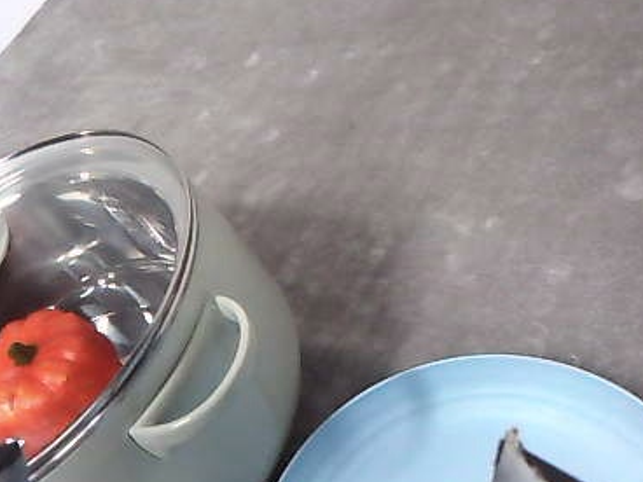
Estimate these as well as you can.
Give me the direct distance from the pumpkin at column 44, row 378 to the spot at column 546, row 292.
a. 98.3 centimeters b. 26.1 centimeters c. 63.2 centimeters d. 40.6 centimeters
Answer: b. 26.1 centimeters
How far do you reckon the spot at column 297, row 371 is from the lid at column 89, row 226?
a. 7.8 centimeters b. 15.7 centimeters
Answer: b. 15.7 centimeters
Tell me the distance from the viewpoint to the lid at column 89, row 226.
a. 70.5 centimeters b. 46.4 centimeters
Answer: b. 46.4 centimeters
